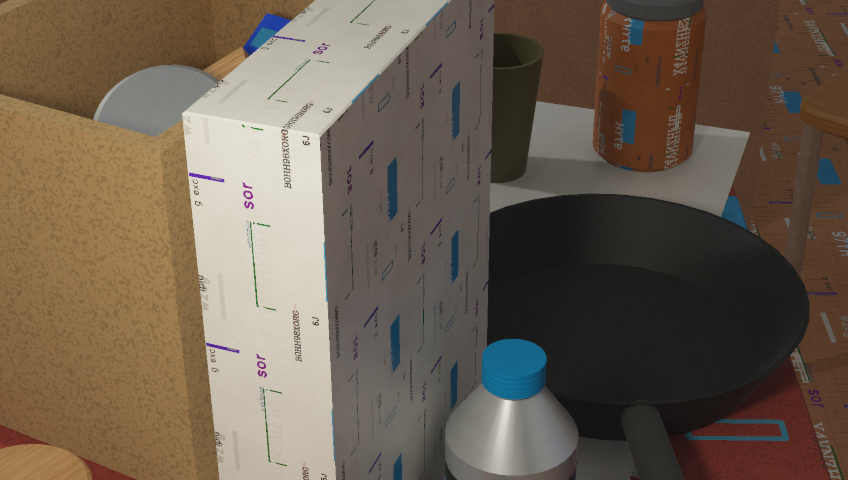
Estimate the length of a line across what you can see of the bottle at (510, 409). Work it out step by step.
Physical size ≈ 5.2 cm
Opposite edges: (455, 409), (564, 409)
Apparent size = 564 − 455 = 109 px
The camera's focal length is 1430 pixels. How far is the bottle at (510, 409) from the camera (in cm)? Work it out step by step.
Distance from the camera = focal length × physical size ÷ apparent size = 1430 × 5.2 ÷ 109 = 68.2 cm
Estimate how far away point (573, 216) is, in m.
0.997
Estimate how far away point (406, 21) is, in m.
0.587
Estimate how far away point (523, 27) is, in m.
2.379
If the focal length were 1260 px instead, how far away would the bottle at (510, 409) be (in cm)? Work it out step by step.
Distance from the camera = focal length × physical size ÷ apparent size = 1260 × 5.2 ÷ 109 = 60.1 cm
